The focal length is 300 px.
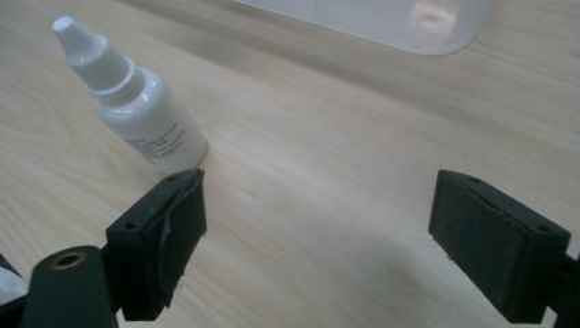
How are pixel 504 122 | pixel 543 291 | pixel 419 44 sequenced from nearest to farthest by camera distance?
pixel 543 291, pixel 504 122, pixel 419 44

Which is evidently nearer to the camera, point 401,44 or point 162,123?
point 162,123

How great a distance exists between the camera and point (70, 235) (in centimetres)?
15.0

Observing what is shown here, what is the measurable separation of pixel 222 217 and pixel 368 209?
6.8 cm

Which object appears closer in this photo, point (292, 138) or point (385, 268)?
point (385, 268)

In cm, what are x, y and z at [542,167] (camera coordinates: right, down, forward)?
(11.3, 0.2, 13.1)

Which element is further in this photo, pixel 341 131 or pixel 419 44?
pixel 419 44

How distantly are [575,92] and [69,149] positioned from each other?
27.8cm

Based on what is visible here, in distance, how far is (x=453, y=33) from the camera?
17.6 cm

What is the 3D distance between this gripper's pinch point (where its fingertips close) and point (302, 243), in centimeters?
3.4

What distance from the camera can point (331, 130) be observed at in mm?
156

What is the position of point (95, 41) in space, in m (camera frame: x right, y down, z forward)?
(-0.064, -0.041, 0.098)

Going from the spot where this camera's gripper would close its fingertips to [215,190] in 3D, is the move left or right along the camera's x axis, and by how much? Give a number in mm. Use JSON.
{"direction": "left", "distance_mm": 46}

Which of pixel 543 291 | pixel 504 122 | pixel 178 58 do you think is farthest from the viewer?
pixel 178 58

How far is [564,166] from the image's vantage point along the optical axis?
0.130m

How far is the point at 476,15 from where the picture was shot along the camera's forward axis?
18.0cm

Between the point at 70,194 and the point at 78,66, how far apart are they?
9.5 centimetres

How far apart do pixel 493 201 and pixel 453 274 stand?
5.9 cm

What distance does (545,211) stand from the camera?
0.403ft

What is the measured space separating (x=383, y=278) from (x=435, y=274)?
2.0cm

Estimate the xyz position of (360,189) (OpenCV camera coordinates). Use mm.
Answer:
(33, 12, 139)

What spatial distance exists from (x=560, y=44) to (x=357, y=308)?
177 millimetres

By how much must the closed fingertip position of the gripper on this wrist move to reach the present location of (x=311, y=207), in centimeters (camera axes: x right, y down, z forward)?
(0.1, 1.4, 2.6)

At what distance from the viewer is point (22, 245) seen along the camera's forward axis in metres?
0.152

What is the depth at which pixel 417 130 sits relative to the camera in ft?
0.489

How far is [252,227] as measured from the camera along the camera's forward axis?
0.138m

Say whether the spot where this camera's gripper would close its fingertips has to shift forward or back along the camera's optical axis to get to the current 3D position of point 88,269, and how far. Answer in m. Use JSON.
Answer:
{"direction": "back", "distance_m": 0.056}
